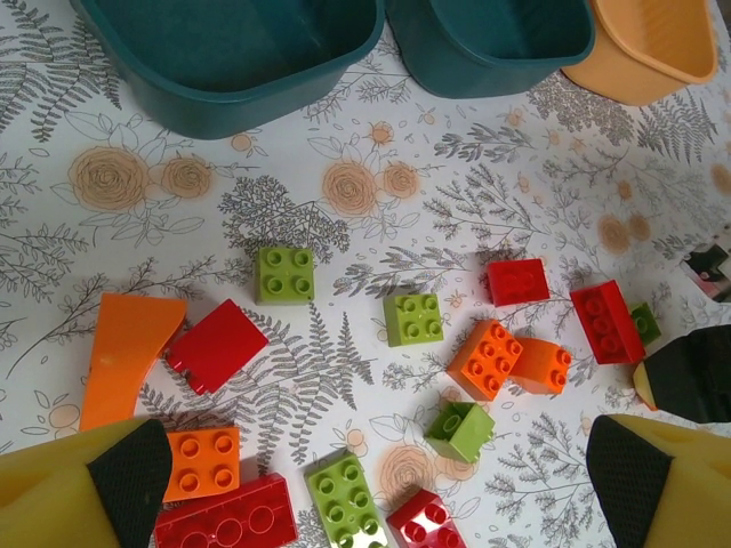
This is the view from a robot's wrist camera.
Is the green lego at x=347, y=502 or is point x=142, y=482 the farther one from the camera? Format: JSON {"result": "green lego at x=347, y=502"}
Check whether point x=467, y=311 lies at a greater depth than point x=367, y=444. Format: JSON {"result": true}
How far would I have to move to get from point x=354, y=301 to the green lego at x=347, y=502 in a straight line? (Unit: millimeters) Format: JSON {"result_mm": 120}
